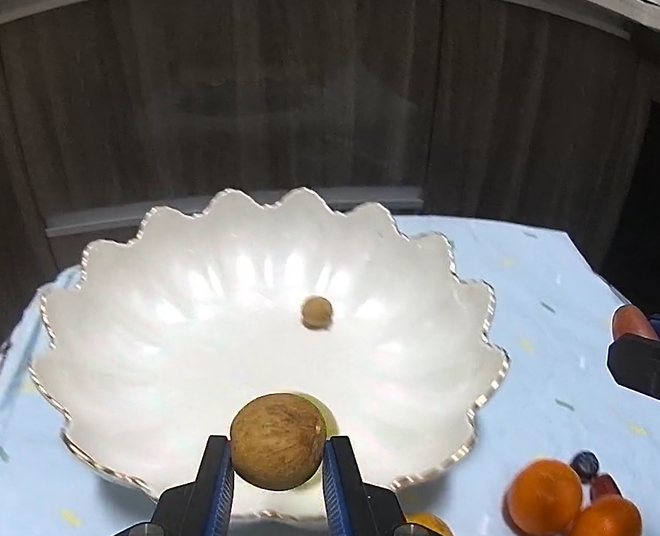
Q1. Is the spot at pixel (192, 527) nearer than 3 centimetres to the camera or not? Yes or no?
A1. no

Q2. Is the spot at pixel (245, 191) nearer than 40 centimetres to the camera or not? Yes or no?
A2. no

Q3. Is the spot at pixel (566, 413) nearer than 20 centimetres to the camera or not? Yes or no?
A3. no

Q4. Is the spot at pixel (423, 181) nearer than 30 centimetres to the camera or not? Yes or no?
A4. no

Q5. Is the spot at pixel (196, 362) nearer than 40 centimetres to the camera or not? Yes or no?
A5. yes

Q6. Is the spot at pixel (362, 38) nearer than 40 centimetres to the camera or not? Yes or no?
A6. no

